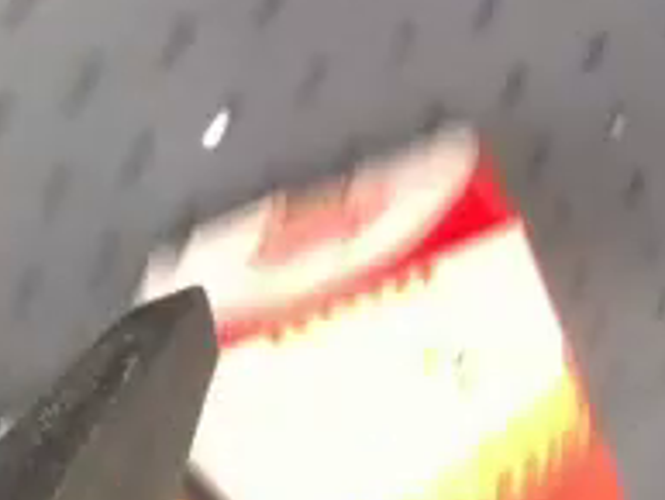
<question>How far away from the viewer does the surface at (298, 15) sit? Tell me briefly.</question>
<answer>Close to 0.302 meters.</answer>
<question>Which is farther from the spot the photo was taken from, the surface at (115, 374) or the surface at (401, 394)? Tell me briefly.</question>
<answer>The surface at (401, 394), by depth.</answer>
<question>What's the distance from my viewpoint to the surface at (480, 315)? Tell me briefly.</question>
<answer>0.298 meters from the camera.</answer>
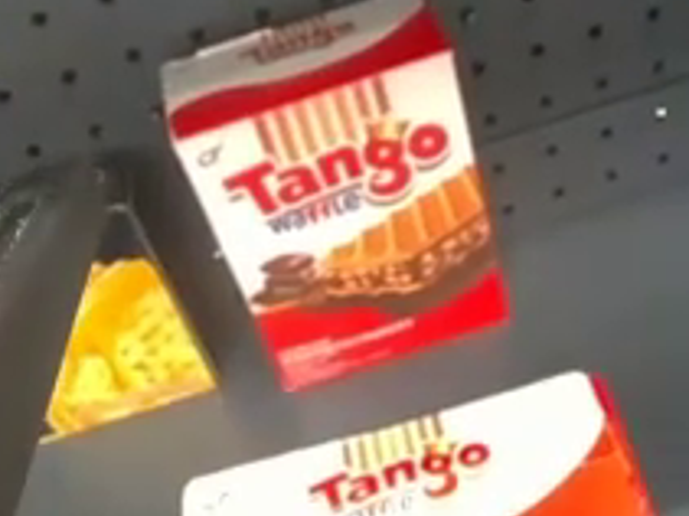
<question>How far away from the viewer does the surface at (435, 112) sit? Tell me briefly.</question>
<answer>Close to 0.373 meters.</answer>
<question>Which is farther from the spot the photo was taken from, the surface at (158, 494) or the surface at (435, 494)? Tell me briefly.</question>
<answer>The surface at (158, 494), by depth.</answer>
<question>What's the distance from my viewpoint to the surface at (354, 253)? Tell me briefly.</question>
<answer>0.405 meters from the camera.</answer>
